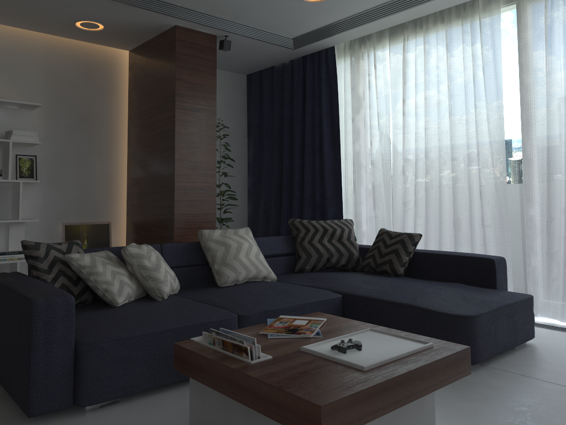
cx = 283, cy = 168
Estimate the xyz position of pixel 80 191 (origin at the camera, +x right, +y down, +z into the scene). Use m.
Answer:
(-2.10, 0.24, 5.05)

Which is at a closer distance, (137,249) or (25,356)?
(25,356)

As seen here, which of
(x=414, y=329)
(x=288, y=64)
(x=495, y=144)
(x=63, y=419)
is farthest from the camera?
(x=288, y=64)

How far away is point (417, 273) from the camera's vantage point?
3.73m

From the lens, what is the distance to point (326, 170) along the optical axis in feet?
17.3

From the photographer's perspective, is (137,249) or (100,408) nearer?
(100,408)

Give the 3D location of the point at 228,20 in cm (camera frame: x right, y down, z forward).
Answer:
(-50, -135, 447)

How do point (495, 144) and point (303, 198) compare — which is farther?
point (303, 198)

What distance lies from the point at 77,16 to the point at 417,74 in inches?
123

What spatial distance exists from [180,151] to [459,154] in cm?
250

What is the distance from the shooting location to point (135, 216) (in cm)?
506

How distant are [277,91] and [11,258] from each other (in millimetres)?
3319

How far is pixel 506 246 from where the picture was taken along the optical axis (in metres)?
3.87

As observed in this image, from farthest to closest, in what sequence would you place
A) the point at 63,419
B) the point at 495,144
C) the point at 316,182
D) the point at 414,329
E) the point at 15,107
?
1. the point at 316,182
2. the point at 15,107
3. the point at 495,144
4. the point at 414,329
5. the point at 63,419

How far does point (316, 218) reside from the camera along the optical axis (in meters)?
5.36

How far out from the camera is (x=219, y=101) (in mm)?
6115

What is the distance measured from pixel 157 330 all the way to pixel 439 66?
3344 millimetres

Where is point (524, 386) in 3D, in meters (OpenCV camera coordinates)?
(1.16, 1.04, 2.33)

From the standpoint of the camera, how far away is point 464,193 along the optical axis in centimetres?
419

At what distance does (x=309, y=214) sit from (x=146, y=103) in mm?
2116

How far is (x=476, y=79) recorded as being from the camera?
4.08 m

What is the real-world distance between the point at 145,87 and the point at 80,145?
35.8 inches

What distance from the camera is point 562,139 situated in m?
3.59
